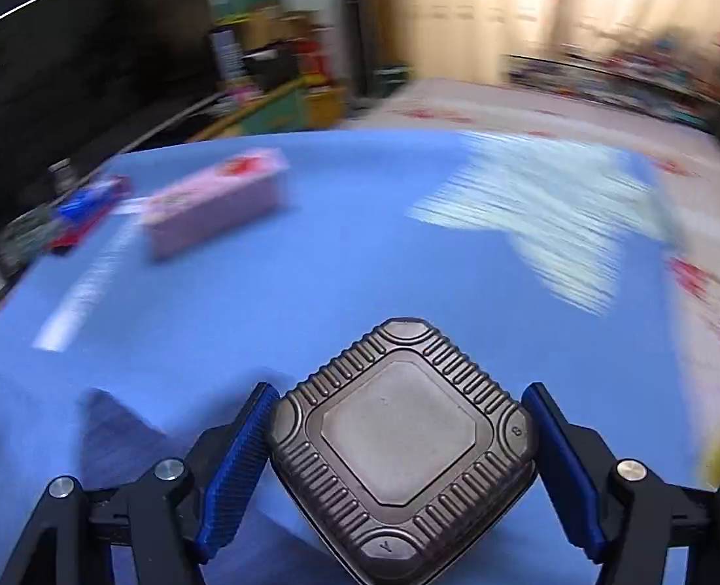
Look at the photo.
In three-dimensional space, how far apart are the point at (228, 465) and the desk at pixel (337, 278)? 18.6 centimeters
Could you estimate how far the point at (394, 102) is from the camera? 197.5 centimeters
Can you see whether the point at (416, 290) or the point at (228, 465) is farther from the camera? the point at (416, 290)
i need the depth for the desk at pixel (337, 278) 25.9 centimeters
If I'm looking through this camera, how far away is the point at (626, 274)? 22.0 centimeters
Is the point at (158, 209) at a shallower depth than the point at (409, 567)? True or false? false
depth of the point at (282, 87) 182.5 centimeters
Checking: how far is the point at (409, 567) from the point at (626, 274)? 23.0 centimeters
